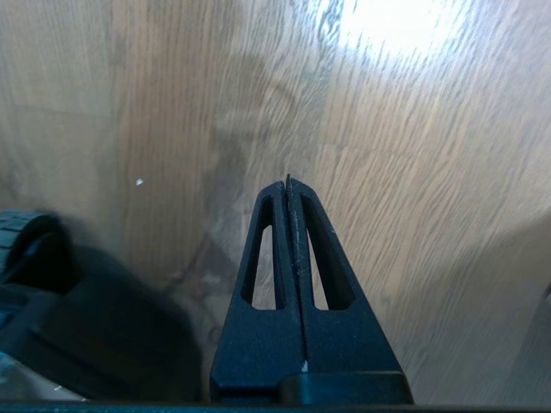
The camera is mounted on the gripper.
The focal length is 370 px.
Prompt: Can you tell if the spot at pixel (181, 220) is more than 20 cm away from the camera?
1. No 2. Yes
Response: 2

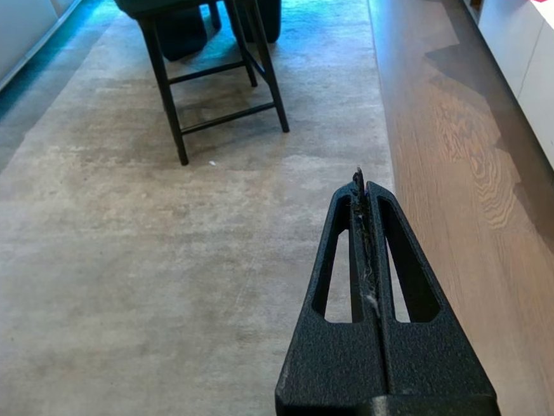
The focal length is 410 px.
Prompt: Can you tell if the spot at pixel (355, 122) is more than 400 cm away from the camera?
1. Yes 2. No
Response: 2

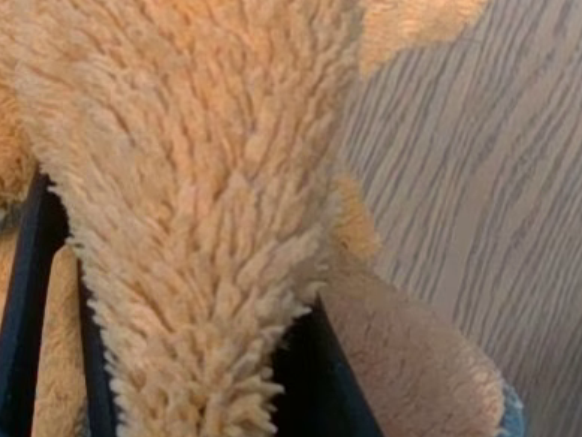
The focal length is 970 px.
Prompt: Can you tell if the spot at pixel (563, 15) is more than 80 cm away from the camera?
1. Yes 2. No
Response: 2

